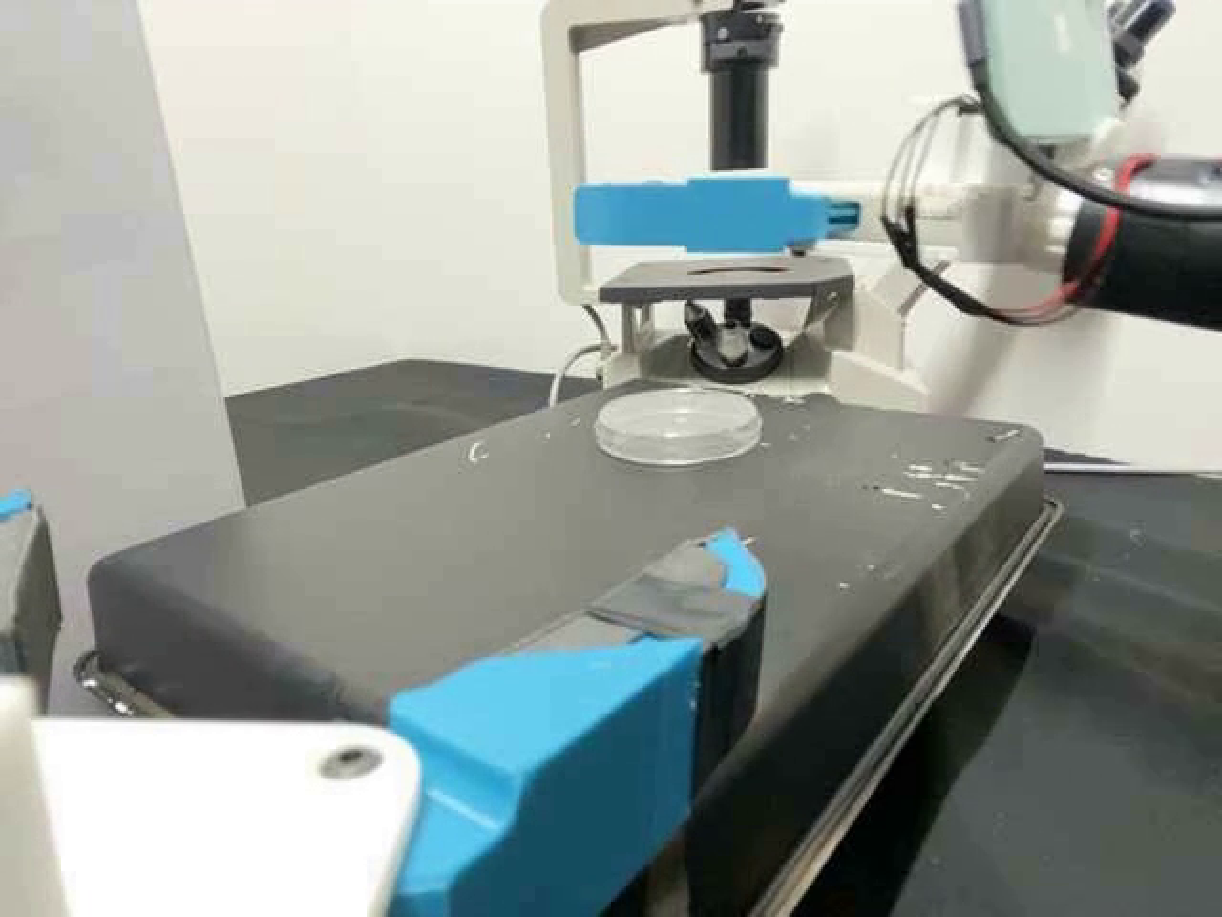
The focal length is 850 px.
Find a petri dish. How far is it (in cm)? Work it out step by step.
Pixel: (655, 434)
Endpoints: (596, 427), (760, 427)
Apparent span = 760 − 596 = 164 px
True span ≈ 7.9 cm
Distance from the camera = focal length × true span ÷ apparent span = 850 × 7.9 ÷ 164 = 40.9 cm
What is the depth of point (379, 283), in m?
1.14
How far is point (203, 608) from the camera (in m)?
0.25
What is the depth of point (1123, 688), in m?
0.36
